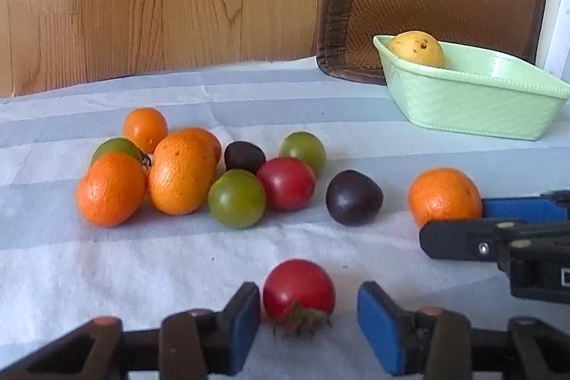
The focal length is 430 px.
Sweeping a sheet leftward across the whole view, which ends up covered last: the red tomato at pixel (287, 179) or the orange at pixel (440, 193)?
A. the red tomato
B. the orange
A
If this photo were mirrored left to right, would the part of the light green basket at pixel (484, 92) end up on the left half?
A. yes
B. no
A
If a scanner bar swept this photo starting at its right side, which would it pass over later, the red tomato at pixel (287, 179) or the orange at pixel (440, 193)?
A. the red tomato
B. the orange
A
